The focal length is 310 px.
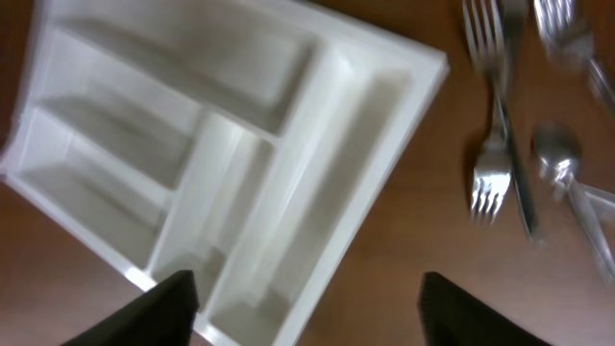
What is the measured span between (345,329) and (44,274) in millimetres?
464

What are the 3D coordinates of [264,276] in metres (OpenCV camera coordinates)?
(-0.044, 0.115, 0.342)

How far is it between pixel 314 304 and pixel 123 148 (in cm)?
27.8

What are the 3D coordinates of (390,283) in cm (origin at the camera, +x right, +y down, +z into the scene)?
(8.3, 10.8, 30.1)

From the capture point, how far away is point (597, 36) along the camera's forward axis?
23.6 cm

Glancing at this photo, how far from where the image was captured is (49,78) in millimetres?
383

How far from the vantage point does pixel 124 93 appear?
15.46 inches

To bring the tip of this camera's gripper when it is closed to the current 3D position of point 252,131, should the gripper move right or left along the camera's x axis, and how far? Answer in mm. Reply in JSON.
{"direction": "left", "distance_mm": 50}

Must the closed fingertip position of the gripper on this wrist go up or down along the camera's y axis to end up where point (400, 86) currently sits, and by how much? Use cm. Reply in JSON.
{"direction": "up", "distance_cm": 10.7}

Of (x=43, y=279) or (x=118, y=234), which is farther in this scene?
(x=43, y=279)

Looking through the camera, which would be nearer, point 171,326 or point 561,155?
point 171,326

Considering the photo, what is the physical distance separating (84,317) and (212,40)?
1.414 feet

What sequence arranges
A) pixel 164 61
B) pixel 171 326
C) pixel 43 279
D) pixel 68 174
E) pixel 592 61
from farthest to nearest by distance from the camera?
pixel 43 279, pixel 68 174, pixel 164 61, pixel 592 61, pixel 171 326

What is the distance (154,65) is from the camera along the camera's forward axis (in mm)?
356

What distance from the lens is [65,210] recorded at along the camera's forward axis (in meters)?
0.374

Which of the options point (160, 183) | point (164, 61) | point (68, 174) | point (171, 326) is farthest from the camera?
point (68, 174)

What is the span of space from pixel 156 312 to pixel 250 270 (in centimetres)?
27.7

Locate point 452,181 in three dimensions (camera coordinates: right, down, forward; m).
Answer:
(0.131, 0.008, 0.277)

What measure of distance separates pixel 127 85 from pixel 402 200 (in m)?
0.357

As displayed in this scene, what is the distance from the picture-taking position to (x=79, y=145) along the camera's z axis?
0.427m

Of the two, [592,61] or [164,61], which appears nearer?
[592,61]

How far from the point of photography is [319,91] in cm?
27.9

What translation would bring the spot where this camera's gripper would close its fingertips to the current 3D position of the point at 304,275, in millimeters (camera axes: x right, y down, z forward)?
(0, 73, 231)

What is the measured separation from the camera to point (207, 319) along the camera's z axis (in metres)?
0.315

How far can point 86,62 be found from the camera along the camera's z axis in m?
0.408

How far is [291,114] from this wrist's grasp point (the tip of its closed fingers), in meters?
0.202

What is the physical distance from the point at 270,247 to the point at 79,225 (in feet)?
0.764
